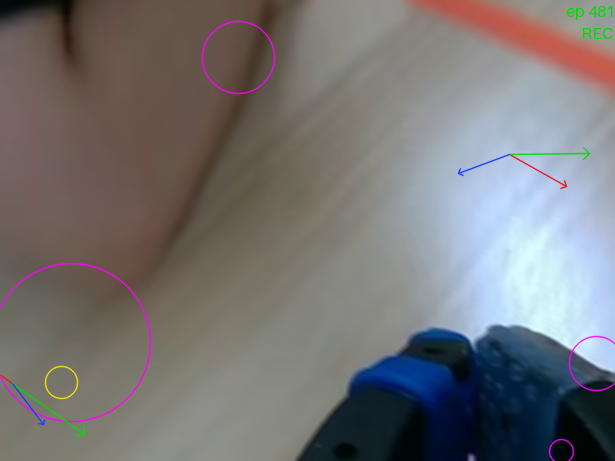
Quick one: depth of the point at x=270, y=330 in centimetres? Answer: The depth of the point at x=270, y=330 is 34.4 cm.
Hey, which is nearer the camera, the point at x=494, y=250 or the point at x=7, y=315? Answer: Comparing how far the point at x=494, y=250 and the point at x=7, y=315 are from the camera, the nearer is the point at x=494, y=250.
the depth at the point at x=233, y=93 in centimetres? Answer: Along the camera's viewing axis, the point at x=233, y=93 is 41.3 cm out.
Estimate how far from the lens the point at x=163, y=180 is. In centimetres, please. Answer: The point at x=163, y=180 has a depth from the camera of 36.8 cm.
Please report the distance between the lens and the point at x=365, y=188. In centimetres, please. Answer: Relative to the camera, the point at x=365, y=188 sits at a depth of 37.4 cm.
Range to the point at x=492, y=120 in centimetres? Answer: The point at x=492, y=120 has a depth from the camera of 37.5 cm.
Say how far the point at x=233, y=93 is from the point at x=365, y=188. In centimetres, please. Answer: Going straight from the point at x=233, y=93 to the point at x=365, y=188 covers 8.7 cm.
